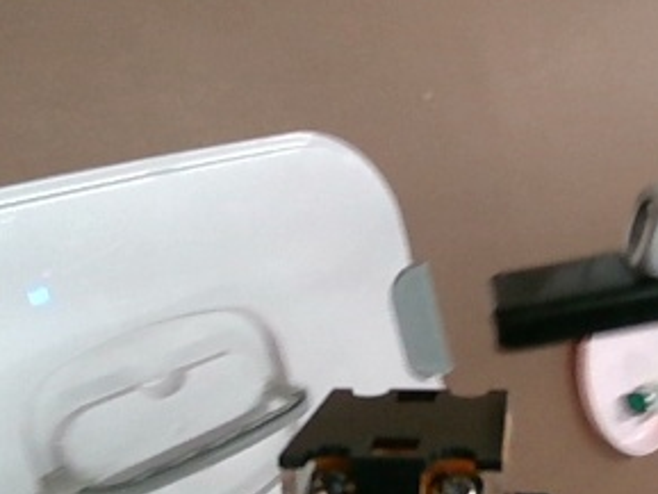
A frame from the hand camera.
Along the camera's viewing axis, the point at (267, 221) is 17.7 inches out.
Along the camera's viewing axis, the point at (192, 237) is 16.7 inches out.
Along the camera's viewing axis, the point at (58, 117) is 21.7 inches out.
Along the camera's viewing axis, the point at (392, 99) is 27.9 inches out.
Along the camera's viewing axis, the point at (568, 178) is 32.7 inches out.
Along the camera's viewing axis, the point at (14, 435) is 14.6 inches out.
